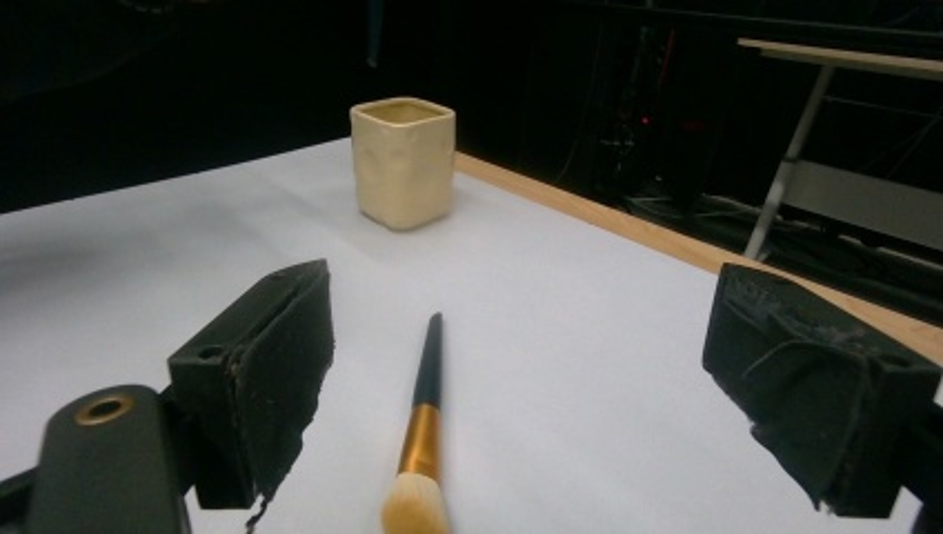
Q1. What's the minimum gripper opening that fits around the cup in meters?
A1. That'd be about 0.10 metres.

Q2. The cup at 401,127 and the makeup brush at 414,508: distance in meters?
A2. Best guess: 0.31 metres.

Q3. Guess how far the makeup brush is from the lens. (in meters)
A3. I'd estimate 0.22 metres.

